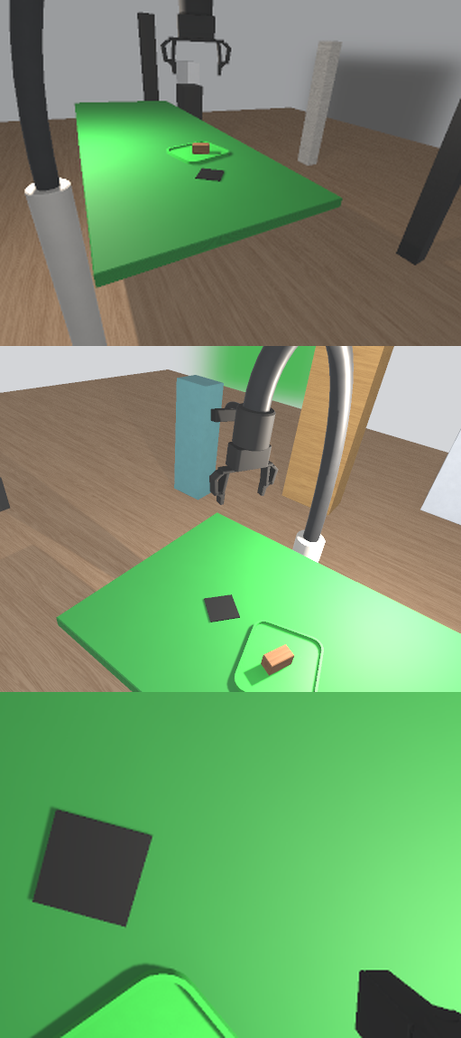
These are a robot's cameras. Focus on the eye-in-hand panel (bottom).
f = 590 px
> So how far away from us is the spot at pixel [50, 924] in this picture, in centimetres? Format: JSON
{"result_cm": 42.5}
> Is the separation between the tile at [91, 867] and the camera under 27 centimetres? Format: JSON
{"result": false}
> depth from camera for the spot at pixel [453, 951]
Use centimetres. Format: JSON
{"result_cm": 47.7}
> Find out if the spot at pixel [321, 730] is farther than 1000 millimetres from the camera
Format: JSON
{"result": false}
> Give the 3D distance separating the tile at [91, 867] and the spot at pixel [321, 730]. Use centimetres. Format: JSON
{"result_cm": 18.6}
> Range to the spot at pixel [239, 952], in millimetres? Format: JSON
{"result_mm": 453}
